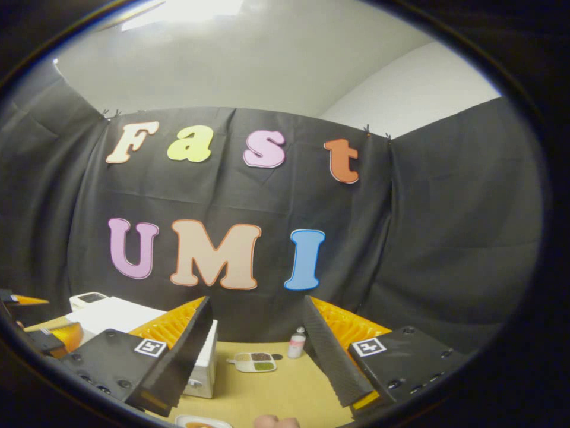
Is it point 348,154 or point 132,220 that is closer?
point 132,220

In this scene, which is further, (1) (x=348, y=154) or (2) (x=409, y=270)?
(1) (x=348, y=154)

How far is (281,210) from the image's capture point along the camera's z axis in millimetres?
849

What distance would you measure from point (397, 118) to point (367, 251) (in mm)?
1134

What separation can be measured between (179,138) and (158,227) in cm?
51.7

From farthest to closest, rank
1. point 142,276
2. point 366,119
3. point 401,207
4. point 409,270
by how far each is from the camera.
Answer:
point 366,119
point 401,207
point 409,270
point 142,276

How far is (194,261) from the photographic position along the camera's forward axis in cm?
71.7

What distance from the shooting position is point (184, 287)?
2.243ft

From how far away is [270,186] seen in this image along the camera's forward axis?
33.85 inches

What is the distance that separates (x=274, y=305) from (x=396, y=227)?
0.743 metres

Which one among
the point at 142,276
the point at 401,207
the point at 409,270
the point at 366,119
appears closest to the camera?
the point at 142,276

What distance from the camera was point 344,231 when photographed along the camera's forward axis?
90.1 cm

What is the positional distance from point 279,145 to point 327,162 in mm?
262

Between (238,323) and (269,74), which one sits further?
(269,74)

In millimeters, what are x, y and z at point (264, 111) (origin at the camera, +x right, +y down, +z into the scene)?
(-97, -663, 937)

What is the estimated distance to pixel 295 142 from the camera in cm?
92.9

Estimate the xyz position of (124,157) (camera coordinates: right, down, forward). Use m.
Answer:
(-0.814, -0.349, 0.685)

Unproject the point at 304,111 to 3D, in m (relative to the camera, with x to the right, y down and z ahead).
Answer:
(0.328, -1.631, 2.324)

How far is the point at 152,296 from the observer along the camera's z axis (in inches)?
24.73

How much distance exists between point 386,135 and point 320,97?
1470 millimetres

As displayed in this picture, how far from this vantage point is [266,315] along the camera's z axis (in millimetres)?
756

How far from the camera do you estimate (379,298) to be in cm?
81.7

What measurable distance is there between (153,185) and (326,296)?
39.85 inches
